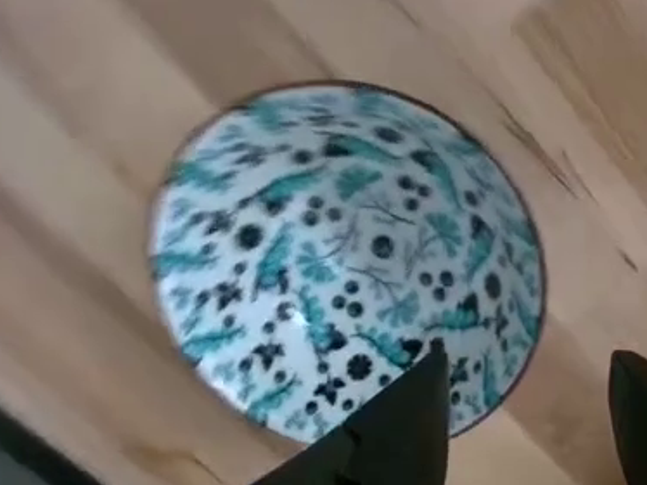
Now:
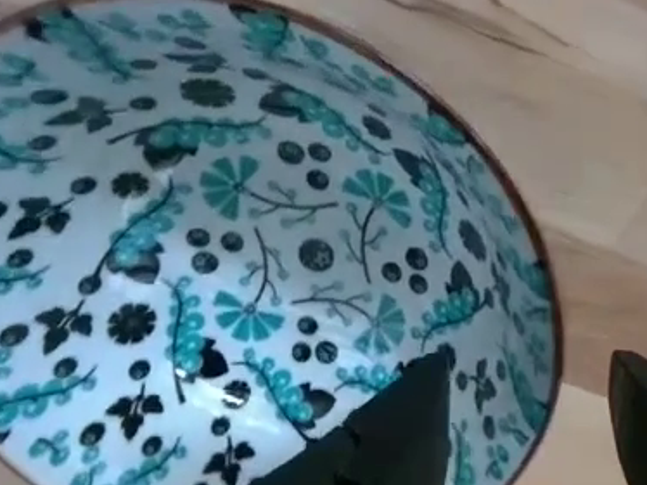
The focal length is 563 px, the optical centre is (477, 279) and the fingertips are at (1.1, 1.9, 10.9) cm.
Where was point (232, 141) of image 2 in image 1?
[376, 159]
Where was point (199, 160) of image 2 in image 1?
[345, 157]
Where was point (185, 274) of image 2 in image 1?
[294, 220]
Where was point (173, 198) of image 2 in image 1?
[318, 174]
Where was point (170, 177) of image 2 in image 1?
[325, 161]
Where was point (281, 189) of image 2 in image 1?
[385, 198]
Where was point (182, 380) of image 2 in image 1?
[260, 287]
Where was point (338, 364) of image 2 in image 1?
[358, 320]
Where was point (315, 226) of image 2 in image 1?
[393, 229]
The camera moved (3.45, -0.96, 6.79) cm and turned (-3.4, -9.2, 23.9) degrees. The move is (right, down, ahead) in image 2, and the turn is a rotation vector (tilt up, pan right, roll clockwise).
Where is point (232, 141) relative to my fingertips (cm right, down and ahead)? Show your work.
Same point in image 1: (376, 159)
Lens distortion: small
With the camera's turn undone = (376, 159) rotated by (3.4, 9.2, -23.9) degrees = (418, 160)
Shift in x = 418 - 232 = 186 px
Pixels from centre = 418 - 477 = -59 px
Depth = (focal length * move right - pixels from centre * move ahead) / shift = (563 * 3.45 - (-59) * 6.79) / 186 = (1942.35 - (-400.61)) / 186 = 2342.96 / 186 = 12.6 cm
Right of the camera = (x - centre x) * depth / focal length = (232 - 477) * 12.6 / 563 = -5.5 cm
Down from the camera = (y - centre y) * depth / focal length = (141 - 279) * 12.6 / 563 = -3.1 cm
Offset = (right, down, depth) - fingertips = (-5.5, -3.1, 12.6) - (1.1, 1.9, 10.9) = (-6.6, -5.0, 1.7) cm
Between the fingers? no
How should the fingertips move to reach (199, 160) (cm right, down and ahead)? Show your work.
Same point in image 1: (345, 157)
Lens distortion: small
With the camera's turn undone = (345, 157) rotated by (3.4, 9.2, -23.9) degrees = (390, 172)
Shift in x = 390 - 199 = 191 px
Pixels from centre = 390 - 477 = -87 px
Depth = (focal length * move right - pixels from centre * move ahead) / shift = (563 * 3.45 - (-87) * 6.79) / 191 = (1942.35 - (-590.73)) / 191 = 2533.08 / 191 = 13.3 cm
Right of the camera = (x - centre x) * depth / focal length = (199 - 477) * 13.3 / 563 = -6.6 cm
Down from the camera = (y - centre y) * depth / focal length = (160 - 279) * 13.3 / 563 = -2.8 cm
Offset = (right, down, depth) - fingertips = (-6.6, -2.8, 13.3) - (1.1, 1.9, 10.9) = (-7.7, -4.7, 2.4) cm
Between the fingers? no
